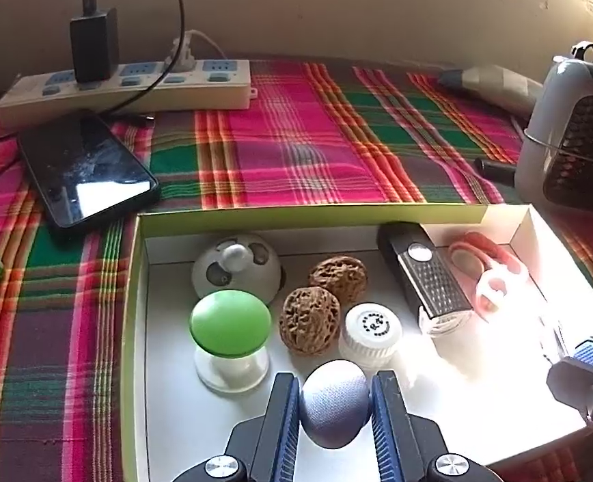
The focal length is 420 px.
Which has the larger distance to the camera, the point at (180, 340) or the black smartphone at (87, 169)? the black smartphone at (87, 169)
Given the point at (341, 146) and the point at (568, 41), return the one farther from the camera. the point at (568, 41)
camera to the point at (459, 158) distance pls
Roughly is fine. 36 cm
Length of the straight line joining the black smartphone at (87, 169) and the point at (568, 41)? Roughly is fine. 69 cm
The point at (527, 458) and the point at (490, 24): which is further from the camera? the point at (490, 24)
